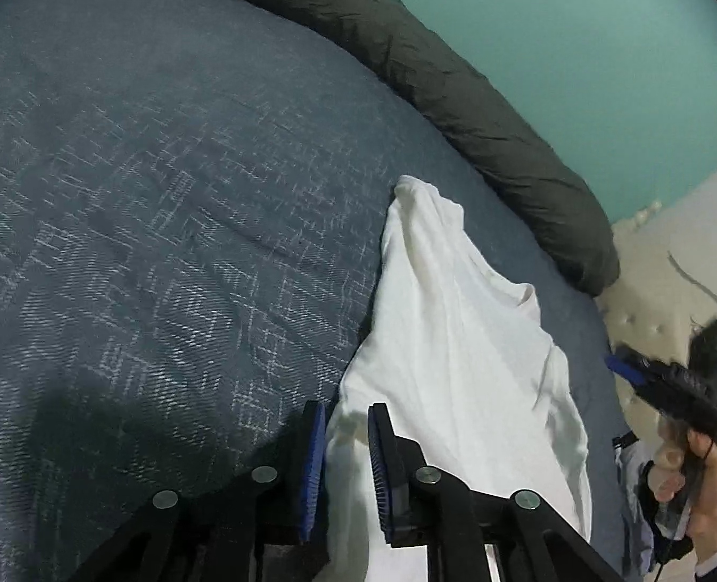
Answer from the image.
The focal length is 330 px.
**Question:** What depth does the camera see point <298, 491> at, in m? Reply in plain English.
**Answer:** 0.068m or so.

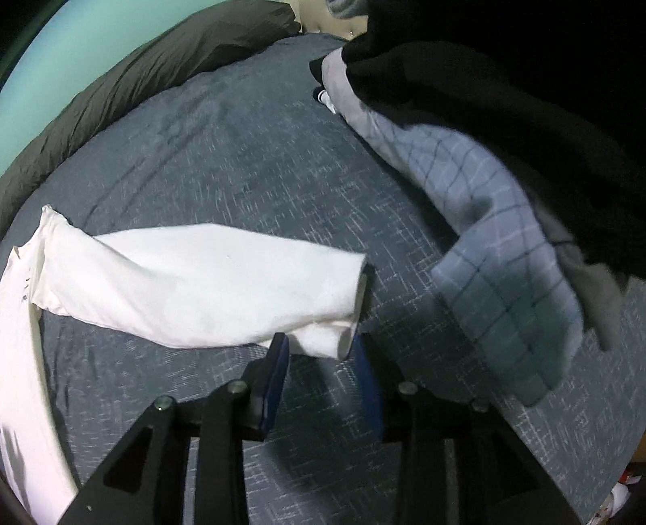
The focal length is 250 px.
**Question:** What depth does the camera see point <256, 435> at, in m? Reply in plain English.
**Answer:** 0.061m or so.

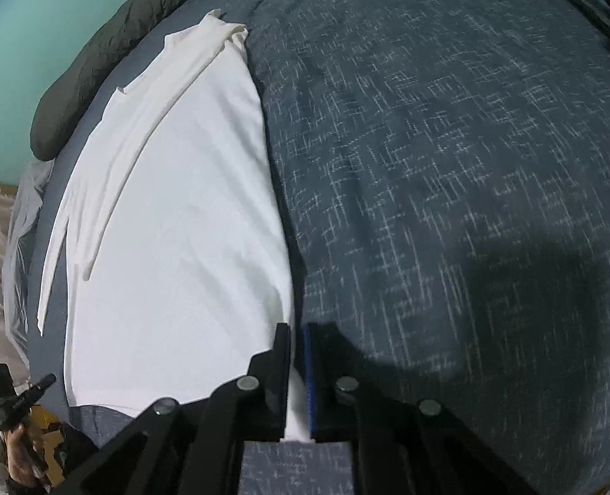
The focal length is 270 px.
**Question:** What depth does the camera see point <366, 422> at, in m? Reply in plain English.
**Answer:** 0.061m or so.

